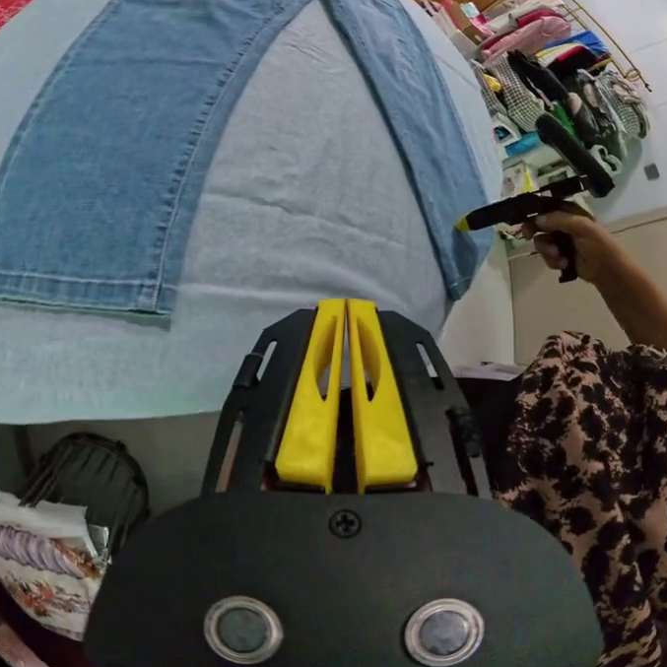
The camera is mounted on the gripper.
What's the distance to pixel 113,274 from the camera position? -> approximately 15.6 centimeters
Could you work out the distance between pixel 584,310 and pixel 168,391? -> approximately 219.2 centimeters
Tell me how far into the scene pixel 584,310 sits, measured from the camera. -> approximately 140.7 centimeters
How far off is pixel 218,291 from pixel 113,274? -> approximately 7.9 centimeters
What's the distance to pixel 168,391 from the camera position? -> approximately 18.1 centimeters
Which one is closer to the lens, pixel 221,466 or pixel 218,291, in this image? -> pixel 221,466
